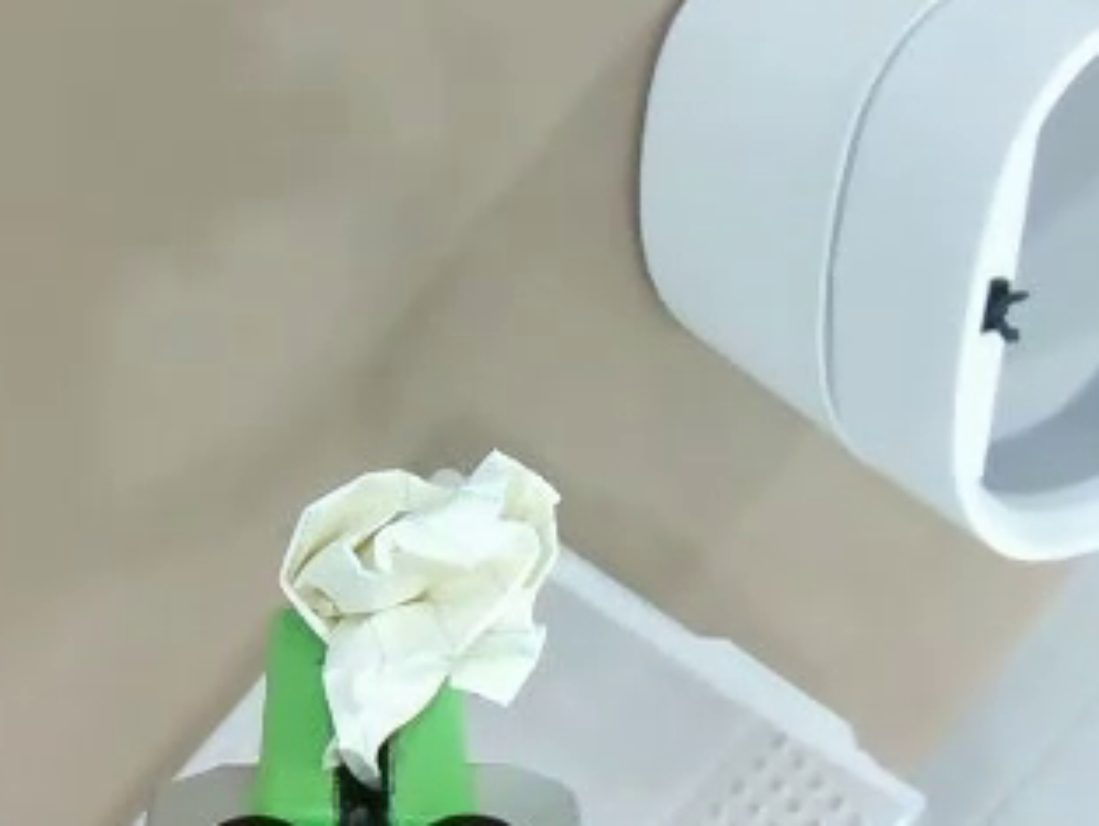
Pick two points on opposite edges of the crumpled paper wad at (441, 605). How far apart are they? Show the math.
Real size ≈ 2.4 cm
Edge pixels: (322, 640), (551, 573)
Size in pixels = √((551 - 322)² + (640 - 573)²) = 239 px
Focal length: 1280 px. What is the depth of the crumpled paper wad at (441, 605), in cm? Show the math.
Distance from the camera = focal length × real size / size in pixels = 1280 × 2.4 / 239 = 12.9 cm
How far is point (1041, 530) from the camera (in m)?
0.271
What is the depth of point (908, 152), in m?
0.245
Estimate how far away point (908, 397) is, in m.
0.252
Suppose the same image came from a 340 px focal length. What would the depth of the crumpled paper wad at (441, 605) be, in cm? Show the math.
Distance from the camera = focal length × real size / size in pixels = 340 × 2.4 / 239 = 3.4 cm
